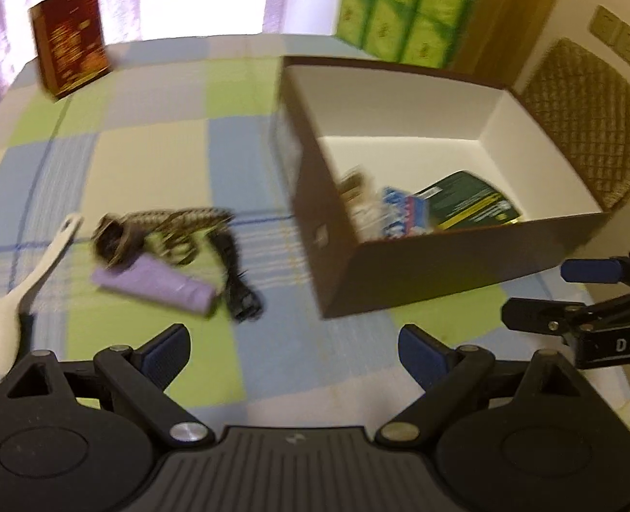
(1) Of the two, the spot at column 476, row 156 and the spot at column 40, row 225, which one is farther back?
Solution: the spot at column 476, row 156
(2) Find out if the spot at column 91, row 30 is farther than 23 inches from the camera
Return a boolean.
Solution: false
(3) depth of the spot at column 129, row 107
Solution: approximately 16.5 inches
